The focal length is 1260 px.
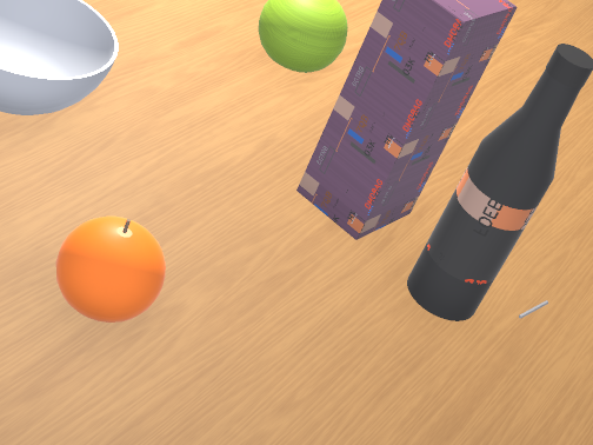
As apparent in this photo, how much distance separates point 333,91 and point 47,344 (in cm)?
47.7

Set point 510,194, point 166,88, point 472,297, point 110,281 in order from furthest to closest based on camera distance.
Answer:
point 166,88
point 472,297
point 510,194
point 110,281

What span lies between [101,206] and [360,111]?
211 millimetres

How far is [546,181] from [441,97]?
0.109 meters

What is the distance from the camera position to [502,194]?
35.82 inches

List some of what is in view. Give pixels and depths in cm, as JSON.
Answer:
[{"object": "bottle", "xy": [498, 194], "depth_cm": 91.1}, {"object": "bowl", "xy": [18, 41], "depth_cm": 104.2}, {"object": "box", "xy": [404, 95], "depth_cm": 95.1}]

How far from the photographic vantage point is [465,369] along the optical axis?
37.03 inches

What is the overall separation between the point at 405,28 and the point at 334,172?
0.140 m

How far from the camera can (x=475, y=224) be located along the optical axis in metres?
0.929

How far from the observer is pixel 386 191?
100.0 cm

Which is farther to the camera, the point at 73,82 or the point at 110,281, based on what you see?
the point at 73,82

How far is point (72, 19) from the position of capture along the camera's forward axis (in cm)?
103.9

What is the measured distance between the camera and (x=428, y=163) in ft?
3.387

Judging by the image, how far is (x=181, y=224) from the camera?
95.5 cm

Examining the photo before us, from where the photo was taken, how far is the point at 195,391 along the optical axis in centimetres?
82.4

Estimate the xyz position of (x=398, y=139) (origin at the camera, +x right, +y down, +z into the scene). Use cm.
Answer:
(7.8, -6.4, 96.5)

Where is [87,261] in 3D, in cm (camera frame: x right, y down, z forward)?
(-13.1, 2.5, 80.3)
